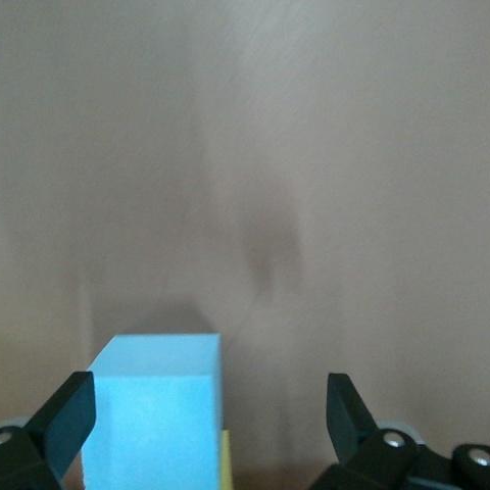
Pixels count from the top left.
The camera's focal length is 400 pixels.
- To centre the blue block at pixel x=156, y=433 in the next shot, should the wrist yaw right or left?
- Left.
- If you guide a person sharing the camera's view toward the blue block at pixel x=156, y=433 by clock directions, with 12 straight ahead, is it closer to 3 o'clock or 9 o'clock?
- 9 o'clock.
